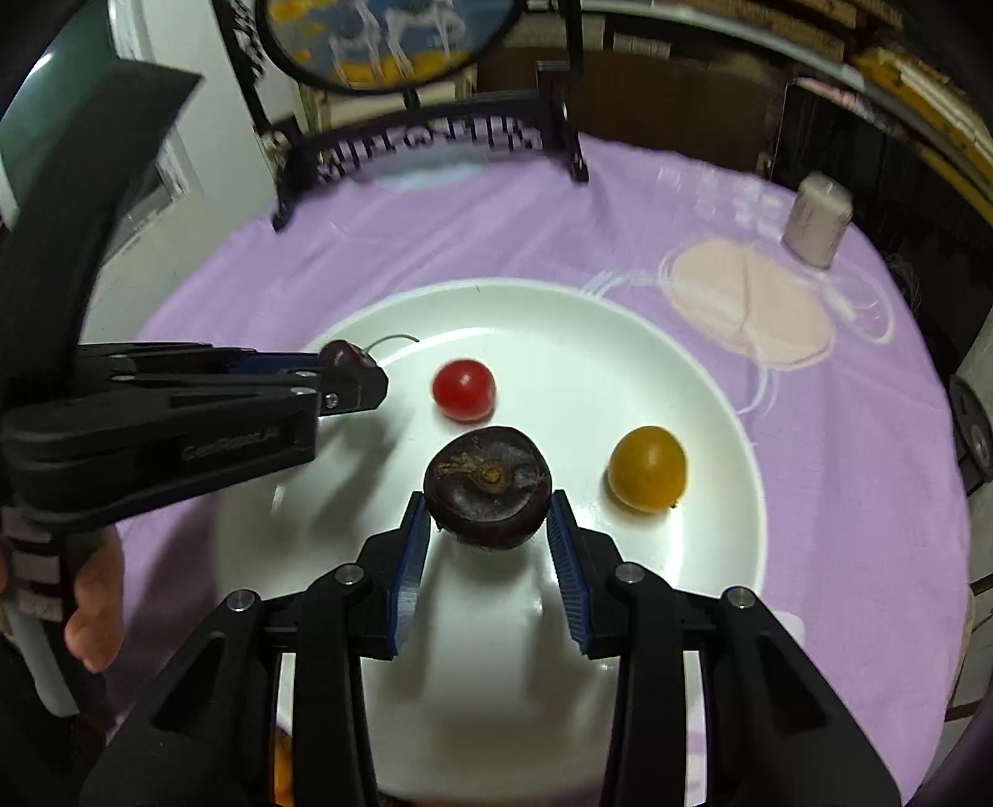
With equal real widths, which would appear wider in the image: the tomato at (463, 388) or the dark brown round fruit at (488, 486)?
the dark brown round fruit
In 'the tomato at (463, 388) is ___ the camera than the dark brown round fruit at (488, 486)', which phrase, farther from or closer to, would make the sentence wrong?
closer to
